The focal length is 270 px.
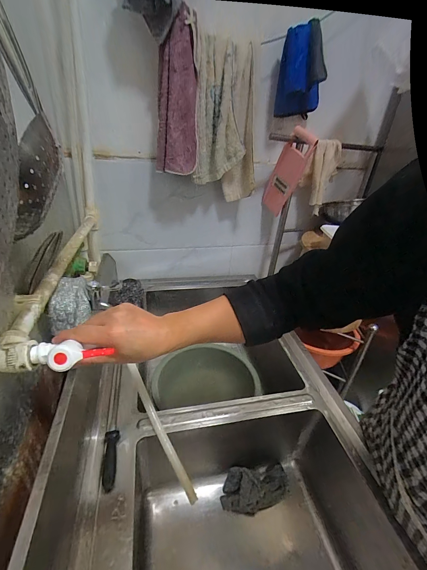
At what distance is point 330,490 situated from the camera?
0.672 m

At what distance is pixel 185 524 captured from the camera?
623 millimetres

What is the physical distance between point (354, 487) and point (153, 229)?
95.1 cm

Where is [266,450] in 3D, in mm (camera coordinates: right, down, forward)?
(142, 438, 707)

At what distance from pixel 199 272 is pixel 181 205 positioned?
11.65 inches

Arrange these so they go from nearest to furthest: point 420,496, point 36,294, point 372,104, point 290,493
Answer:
point 420,496 → point 36,294 → point 290,493 → point 372,104

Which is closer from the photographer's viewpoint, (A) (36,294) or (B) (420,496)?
(B) (420,496)

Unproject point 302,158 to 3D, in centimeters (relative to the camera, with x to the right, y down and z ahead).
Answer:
(28.2, -40.1, 84.2)

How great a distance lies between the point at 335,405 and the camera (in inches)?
24.93

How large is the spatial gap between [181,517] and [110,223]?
0.835 metres

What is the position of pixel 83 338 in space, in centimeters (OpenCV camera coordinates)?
(-16.4, 6.7, 33.8)

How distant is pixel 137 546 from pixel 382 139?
4.630 feet

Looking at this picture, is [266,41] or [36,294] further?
[266,41]

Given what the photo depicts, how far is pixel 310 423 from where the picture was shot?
25.39 inches

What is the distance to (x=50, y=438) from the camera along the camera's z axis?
40.4cm

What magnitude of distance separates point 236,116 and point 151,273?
60.6cm

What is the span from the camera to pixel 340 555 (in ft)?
1.884

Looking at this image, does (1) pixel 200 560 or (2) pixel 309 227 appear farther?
(2) pixel 309 227

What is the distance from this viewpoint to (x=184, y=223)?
97.8 cm

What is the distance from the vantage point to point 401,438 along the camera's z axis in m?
0.358

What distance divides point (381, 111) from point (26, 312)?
3.968 ft

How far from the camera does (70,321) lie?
1.635 ft

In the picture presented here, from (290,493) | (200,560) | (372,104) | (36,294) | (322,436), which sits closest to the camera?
(36,294)
